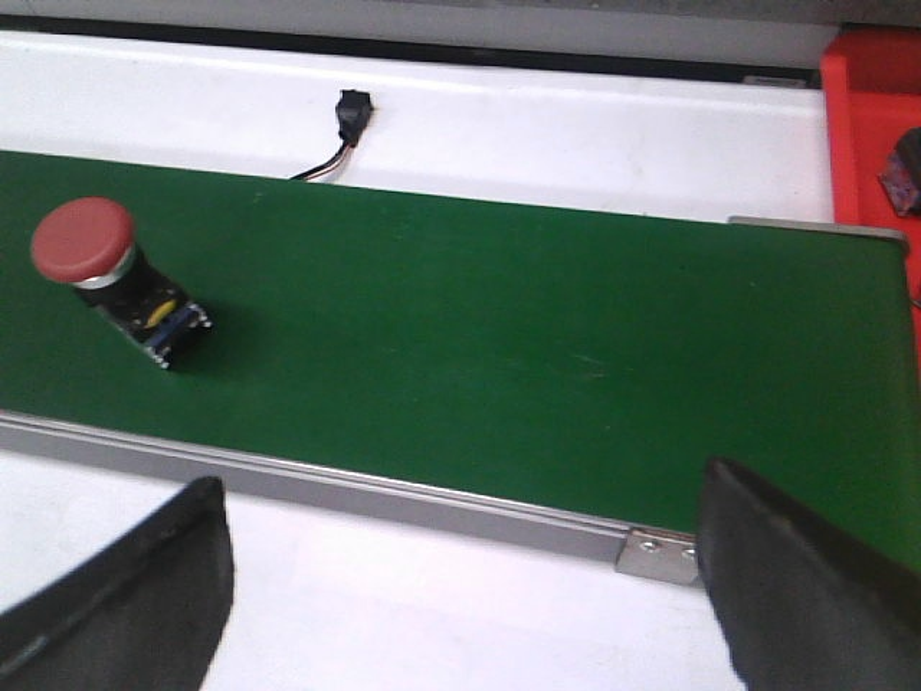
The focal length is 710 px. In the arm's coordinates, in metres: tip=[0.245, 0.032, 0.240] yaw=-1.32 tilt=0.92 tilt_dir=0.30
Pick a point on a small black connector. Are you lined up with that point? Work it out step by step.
Small black connector: at (353, 108)
Going straight down, the gripper lands at: (514, 678)
Error right in the picture ≈ -0.088 m
Error up in the picture ≈ 0.339 m
Picture right, in the arm's axes = (cos(yaw), sin(yaw)) = (cos(-1.32), sin(-1.32)) = (0.248, -0.969)
Picture up, in the arm's axes = (-sin(yaw), cos(yaw)) = (0.969, 0.248)
Move = error right × picture right + error up × picture up = -0.088 × (0.248, -0.969) + 0.339 × (0.969, 0.248) = (0.307, 0.169) m
New position = tip + move = (0.245, 0.032) + (0.307, 0.169) = (0.552, 0.201) m
Length of the move = √(0.307² + 0.169²) = 0.350 m
Lined up (within 0.02 m)? 0.350 ≥ 0.02, so no
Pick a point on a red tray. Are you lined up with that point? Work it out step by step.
Red tray: at (871, 65)
Going straight down, the gripper lands at: (514, 678)
Error right in the picture ≈ 0.236 m
Error up in the picture ≈ 0.329 m
Picture right, in the arm's axes = (cos(yaw), sin(yaw)) = (cos(-1.32), sin(-1.32)) = (0.248, -0.969)
Picture up, in the arm's axes = (-sin(yaw), cos(yaw)) = (0.969, 0.248)
Move = error right × picture right + error up × picture up = 0.236 × (0.248, -0.969) + 0.329 × (0.969, 0.248) = (0.377, -0.147) m
New position = tip + move = (0.245, 0.032) + (0.377, -0.147) = (0.622, -0.115) m
Length of the move = √(0.377² + (-0.147)²) = 0.405 m
Lined up (within 0.02 m)? 0.405 ≥ 0.02, so no
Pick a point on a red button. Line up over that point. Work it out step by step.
Red button: at (81, 241)
Going straight down, the gripper lands at: (514, 678)
Error right in the picture ≈ -0.142 m
Error up in the picture ≈ 0.127 m
Picture right, in the arm's axes = (cos(yaw), sin(yaw)) = (cos(-1.32), sin(-1.32)) = (0.248, -0.969)
Picture up, in the arm's axes = (-sin(yaw), cos(yaw)) = (0.969, 0.248)
Move = error right × picture right + error up × picture up = -0.142 × (0.248, -0.969) + 0.127 × (0.969, 0.248) = (0.088, 0.169) m
New position = tip + move = (0.245, 0.032) + (0.088, 0.169) = (0.333, 0.201) m
Length of the move = √(0.088² + 0.169²) = 0.191 m
Already lined up (within 0.02 m)? 0.191 ≥ 0.02, so no
